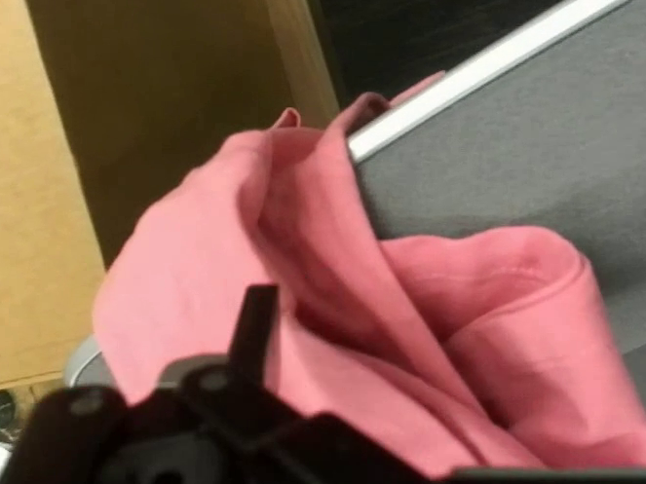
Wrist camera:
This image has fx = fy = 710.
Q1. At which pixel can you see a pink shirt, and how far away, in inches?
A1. 386,364, 7.2 inches

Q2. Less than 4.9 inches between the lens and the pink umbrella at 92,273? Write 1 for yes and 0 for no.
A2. I can't find the pink umbrella in this picture.

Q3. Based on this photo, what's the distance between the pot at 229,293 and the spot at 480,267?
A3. There isn't a pot in this view.

